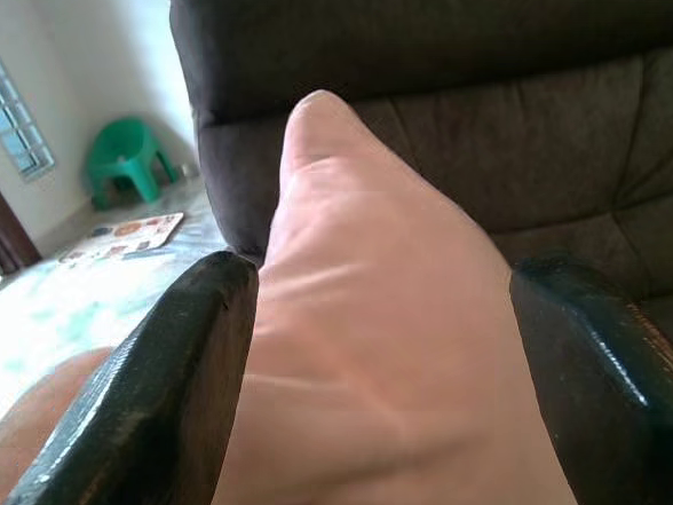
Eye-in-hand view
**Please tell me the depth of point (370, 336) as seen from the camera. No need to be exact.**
17 centimeters

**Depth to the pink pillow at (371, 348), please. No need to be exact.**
17 centimeters

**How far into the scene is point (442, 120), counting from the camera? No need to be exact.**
57 centimeters

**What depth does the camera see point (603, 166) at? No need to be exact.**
57 centimeters

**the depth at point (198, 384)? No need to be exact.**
7 centimeters

